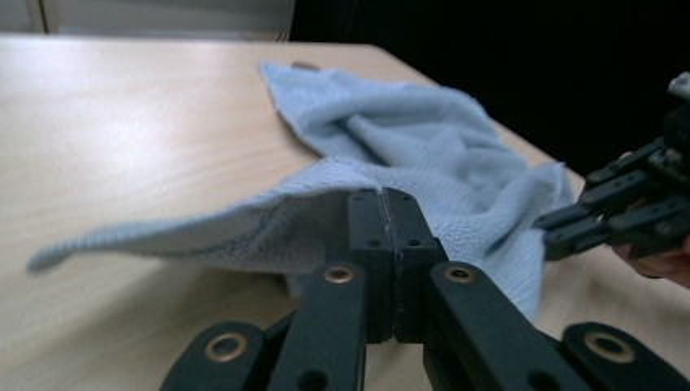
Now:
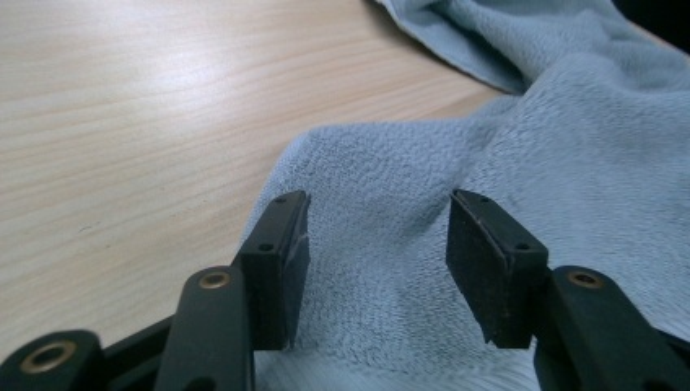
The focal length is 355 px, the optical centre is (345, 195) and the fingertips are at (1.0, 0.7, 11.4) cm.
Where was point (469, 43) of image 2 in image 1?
[363, 152]
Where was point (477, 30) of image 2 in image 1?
[366, 143]
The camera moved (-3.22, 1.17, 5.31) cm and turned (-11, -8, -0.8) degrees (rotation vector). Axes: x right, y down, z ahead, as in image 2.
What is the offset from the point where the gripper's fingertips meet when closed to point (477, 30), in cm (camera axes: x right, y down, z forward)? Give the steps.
In image 1: (366, 143)
Lens distortion: small
Corrected for the turn = (366, 143) rotated by (11, 8, 0.8) degrees = (420, 69)
Shift in x = 420 - 477 = -57 px
Pixels from centre = 420 - 345 = 75 px
Depth = (focal length · move right - pixels from centre · move ahead) / shift = (355 · (-3.22) - 75 · 5.31) / (-57) = (-1143.1 - 398.25) / (-57) = -1541.35 / (-57) = 27.0 cm
Right of the camera ≈ 10.2 cm
Down from the camera ≈ -12.7 cm
From the fingertips = (right, down, depth) - fingertips = (10.2, -12.7, 27.0) - (1.0, 0.7, 11.4) = (9.2, -13.4, 15.6) cm
Between the fingers? no
